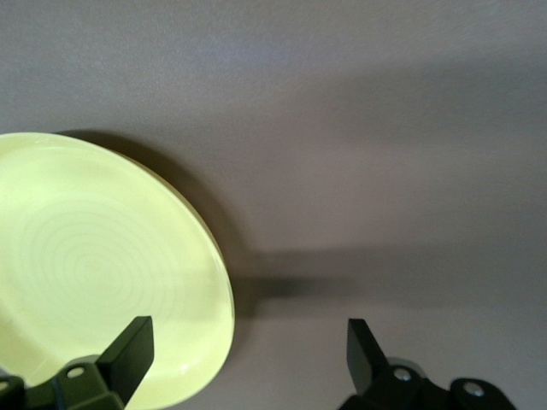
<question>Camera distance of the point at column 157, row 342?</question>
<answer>21.2 centimetres</answer>
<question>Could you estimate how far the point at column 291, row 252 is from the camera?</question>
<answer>18.0 centimetres</answer>
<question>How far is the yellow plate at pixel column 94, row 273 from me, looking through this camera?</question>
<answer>19.9 centimetres</answer>
